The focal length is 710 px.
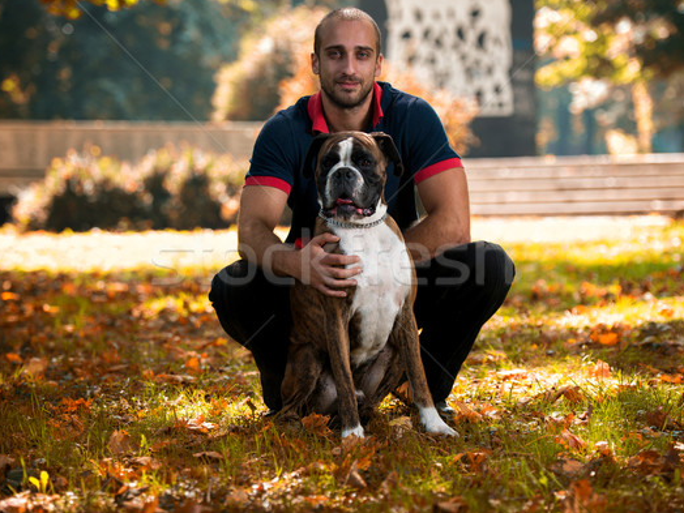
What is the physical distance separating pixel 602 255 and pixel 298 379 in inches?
280

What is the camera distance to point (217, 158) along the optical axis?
16.6 m

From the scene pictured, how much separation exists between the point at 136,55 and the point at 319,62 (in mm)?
35050

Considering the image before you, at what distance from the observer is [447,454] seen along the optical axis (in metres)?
3.12

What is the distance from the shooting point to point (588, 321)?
19.3ft

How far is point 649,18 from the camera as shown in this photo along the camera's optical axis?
20.5 meters

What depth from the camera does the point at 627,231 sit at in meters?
12.2

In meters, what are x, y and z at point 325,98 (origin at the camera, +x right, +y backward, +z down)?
(-0.09, -3.95, -0.87)

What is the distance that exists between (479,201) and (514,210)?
0.83m

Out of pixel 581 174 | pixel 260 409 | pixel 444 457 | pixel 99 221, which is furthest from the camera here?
pixel 581 174

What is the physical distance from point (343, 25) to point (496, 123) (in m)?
20.5

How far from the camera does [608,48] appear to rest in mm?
22974

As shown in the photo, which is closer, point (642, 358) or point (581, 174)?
point (642, 358)

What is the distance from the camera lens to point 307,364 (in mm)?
3508

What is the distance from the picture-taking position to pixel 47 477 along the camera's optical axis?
2832mm

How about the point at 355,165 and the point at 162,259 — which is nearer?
the point at 355,165

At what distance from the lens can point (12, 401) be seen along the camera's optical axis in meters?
4.20

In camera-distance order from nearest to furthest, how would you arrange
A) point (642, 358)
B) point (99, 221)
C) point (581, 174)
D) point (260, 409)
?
1. point (260, 409)
2. point (642, 358)
3. point (99, 221)
4. point (581, 174)

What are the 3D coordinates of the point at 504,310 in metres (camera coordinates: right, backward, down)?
(1.52, -6.73, 0.50)

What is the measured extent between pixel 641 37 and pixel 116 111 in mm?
24101

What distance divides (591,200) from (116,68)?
2651 cm

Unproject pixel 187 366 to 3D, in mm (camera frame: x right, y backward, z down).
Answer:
(-1084, -4994, 769)

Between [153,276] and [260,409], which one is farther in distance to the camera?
[153,276]
